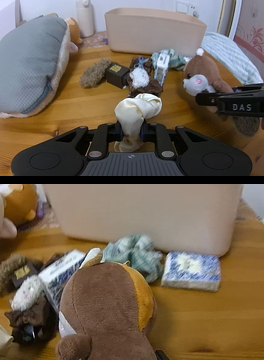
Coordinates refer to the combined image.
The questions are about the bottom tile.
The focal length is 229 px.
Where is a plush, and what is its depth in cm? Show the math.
Location: (111, 314)
Endpoints: (58, 354), (147, 335)
Size in pixels = sqrt((147 - 58)^2 + (354 - 335)^2) = 91 px
True size: about 4.8 cm
Depth = focal length * true size / size in pixels = 229 * 4.8 / 91 = 12.1 cm
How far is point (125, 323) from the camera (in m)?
0.12
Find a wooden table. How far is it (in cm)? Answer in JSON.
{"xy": [242, 320], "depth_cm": 21.0}
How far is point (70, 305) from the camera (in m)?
0.13
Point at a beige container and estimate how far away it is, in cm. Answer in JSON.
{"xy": [150, 204], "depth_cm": 24.9}
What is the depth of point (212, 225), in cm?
23.8
